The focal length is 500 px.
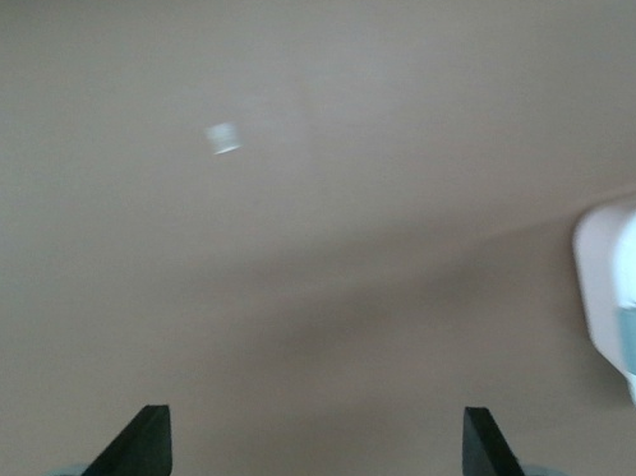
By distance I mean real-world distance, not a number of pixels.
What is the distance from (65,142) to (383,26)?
334mm

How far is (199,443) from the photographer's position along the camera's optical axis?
0.571 metres

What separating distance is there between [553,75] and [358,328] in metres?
0.327

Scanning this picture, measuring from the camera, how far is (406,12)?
1.536 feet

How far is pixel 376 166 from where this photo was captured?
49.8 cm

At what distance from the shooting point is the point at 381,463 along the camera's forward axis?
1.859 ft

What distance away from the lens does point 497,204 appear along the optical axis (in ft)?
1.626

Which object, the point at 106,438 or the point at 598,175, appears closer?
the point at 598,175

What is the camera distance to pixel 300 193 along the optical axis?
1.681ft

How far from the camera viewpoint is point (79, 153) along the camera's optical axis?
50.5cm

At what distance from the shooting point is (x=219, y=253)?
524 mm

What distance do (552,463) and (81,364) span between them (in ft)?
1.753

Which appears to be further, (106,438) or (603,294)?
(106,438)

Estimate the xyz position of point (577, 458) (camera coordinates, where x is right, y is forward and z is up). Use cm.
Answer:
(29.0, 53.4, -24.7)

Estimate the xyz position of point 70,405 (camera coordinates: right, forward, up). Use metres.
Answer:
(-0.272, 0.564, -0.185)

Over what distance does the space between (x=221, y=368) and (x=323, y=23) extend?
1.236ft

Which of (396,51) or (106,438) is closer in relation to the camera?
(396,51)

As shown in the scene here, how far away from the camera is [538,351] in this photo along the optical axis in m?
0.518

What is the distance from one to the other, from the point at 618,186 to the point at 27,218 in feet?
1.973

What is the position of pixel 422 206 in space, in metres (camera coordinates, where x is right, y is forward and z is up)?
(0.107, 0.502, 0.033)

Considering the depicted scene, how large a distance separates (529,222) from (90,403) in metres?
0.513
